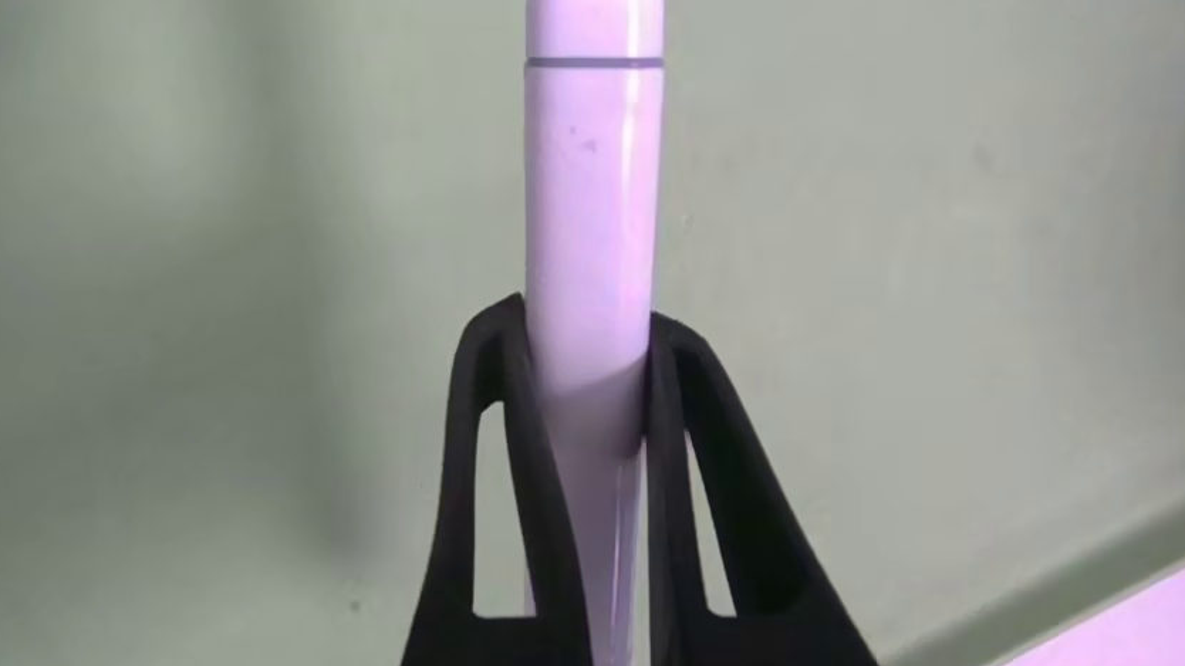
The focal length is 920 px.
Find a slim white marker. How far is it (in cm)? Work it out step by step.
Position in the image: (593, 181)
Edge pixels: (527, 309), (650, 309)
Size in the image = 650 − 527 = 123 px
Actual size ≈ 1.5 cm
Depth = focal length × actual size / size in the image = 920 × 1.5 / 123 = 11.2 cm
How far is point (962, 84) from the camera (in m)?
0.215
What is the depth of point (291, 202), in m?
0.203
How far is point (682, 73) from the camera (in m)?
0.208
